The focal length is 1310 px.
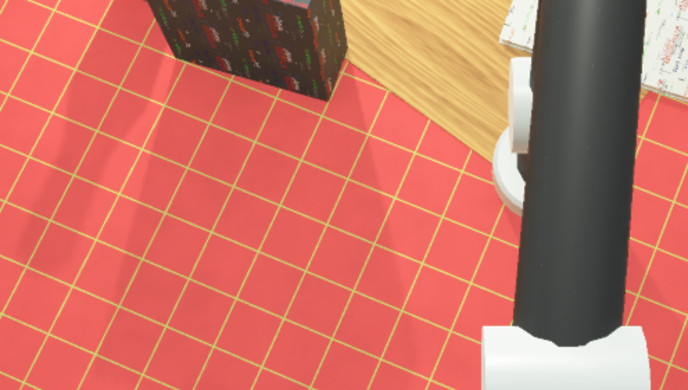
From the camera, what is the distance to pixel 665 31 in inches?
49.94

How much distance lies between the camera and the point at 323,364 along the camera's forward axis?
1.21m

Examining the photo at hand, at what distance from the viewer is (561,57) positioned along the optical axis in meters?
0.72

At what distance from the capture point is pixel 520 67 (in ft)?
3.45

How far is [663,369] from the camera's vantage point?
1186 mm

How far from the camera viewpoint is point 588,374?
672 millimetres

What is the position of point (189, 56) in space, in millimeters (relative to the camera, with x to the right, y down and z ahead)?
(-151, -135, 1287)

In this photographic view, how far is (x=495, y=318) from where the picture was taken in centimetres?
121.1

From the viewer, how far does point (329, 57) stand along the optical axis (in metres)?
1.22

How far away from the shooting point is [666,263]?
1215 mm

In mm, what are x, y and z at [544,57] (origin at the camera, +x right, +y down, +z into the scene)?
(112, -77, 730)

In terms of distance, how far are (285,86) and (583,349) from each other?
653mm

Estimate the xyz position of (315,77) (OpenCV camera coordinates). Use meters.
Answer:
(-0.026, -0.110, 1.226)
